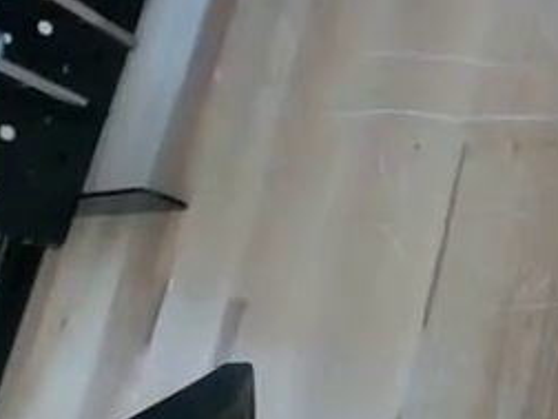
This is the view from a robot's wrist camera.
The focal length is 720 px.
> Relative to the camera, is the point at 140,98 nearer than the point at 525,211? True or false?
False
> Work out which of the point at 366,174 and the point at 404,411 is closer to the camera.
The point at 404,411
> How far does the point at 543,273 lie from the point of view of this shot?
17.0 centimetres
